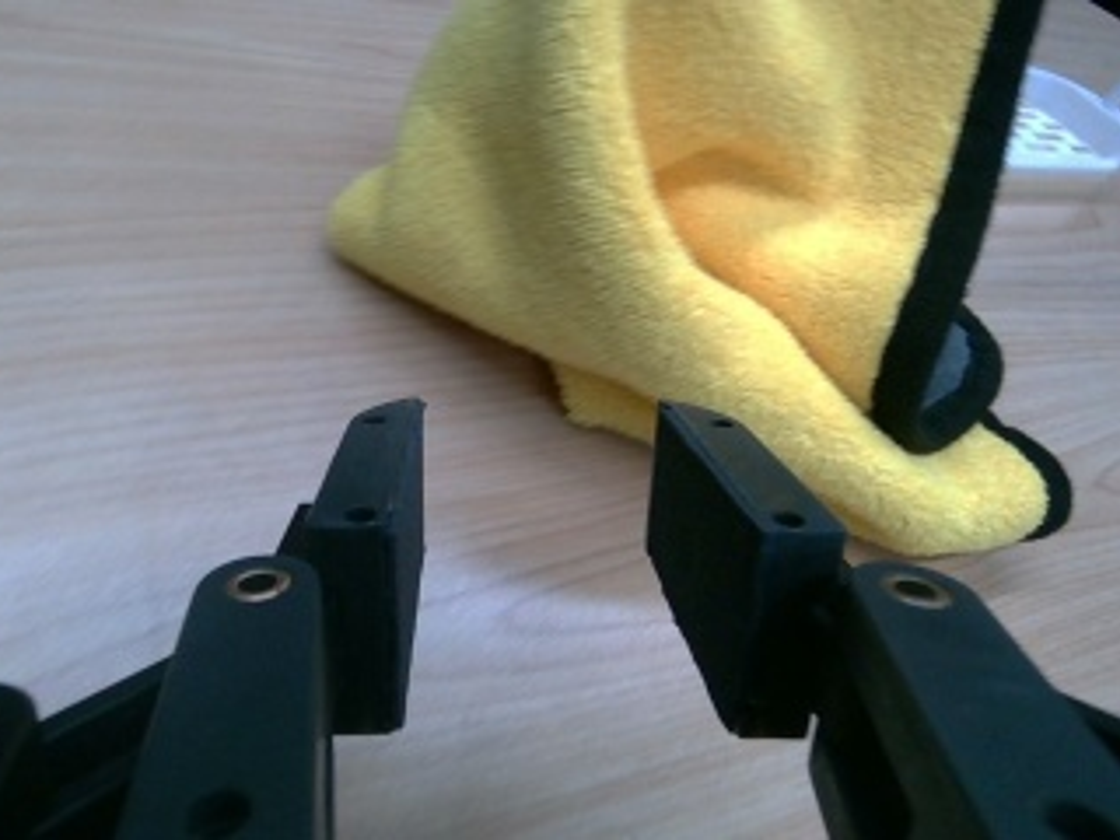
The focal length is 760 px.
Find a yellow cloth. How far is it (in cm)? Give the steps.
Location: (680, 194)
Edge pixels: (376, 278), (967, 278)
Apparent size = 967 − 376 = 591 px
Actual size ≈ 12.8 cm
Distance from the camera = focal length × actual size ÷ apparent size = 760 × 12.8 ÷ 591 = 16.5 cm
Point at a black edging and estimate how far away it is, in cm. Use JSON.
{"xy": [922, 428], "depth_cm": 16.4}
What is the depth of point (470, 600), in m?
0.151
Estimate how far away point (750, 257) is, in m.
0.165
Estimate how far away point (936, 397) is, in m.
0.179
